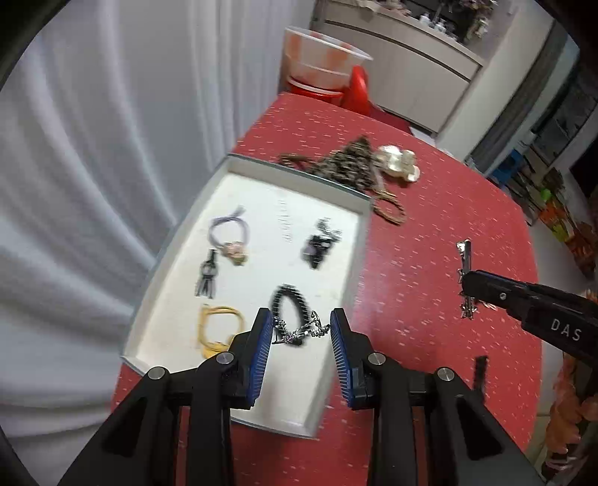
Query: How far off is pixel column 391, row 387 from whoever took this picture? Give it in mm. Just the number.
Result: 62
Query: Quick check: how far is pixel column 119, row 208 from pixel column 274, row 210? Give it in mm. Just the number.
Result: 359
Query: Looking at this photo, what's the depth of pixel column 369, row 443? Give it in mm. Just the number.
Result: 193
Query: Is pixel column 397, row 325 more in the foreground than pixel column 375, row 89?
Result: Yes
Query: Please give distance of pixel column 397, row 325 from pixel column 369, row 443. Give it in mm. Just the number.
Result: 151
